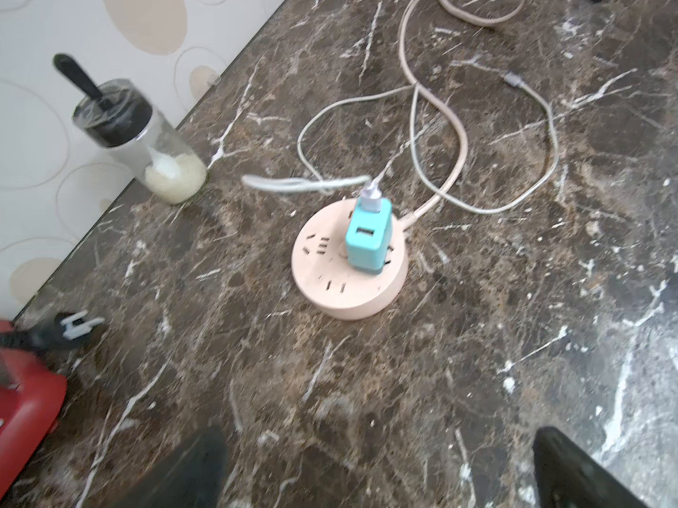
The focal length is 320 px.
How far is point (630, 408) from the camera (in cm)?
21.6
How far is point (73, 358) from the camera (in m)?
0.316
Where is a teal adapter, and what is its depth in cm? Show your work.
Position in the image: (369, 232)
Edges: (360, 270), (377, 199)
Apparent span = √((377 − 360)² + (270 − 199)²) = 73 px
Actual span ≈ 5.4 cm
Distance = focal length × actual span ÷ apparent span = 320 × 5.4 ÷ 73 = 23.7 cm
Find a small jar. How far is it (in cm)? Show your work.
Position in the image: (131, 129)
Edges: (122, 163), (166, 119)
Apparent span = √((166 − 122)² + (163 − 119)²) = 62 px
Actual span ≈ 5.9 cm
Distance = focal length × actual span ÷ apparent span = 320 × 5.9 ÷ 62 = 30.5 cm
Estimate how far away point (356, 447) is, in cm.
23.7
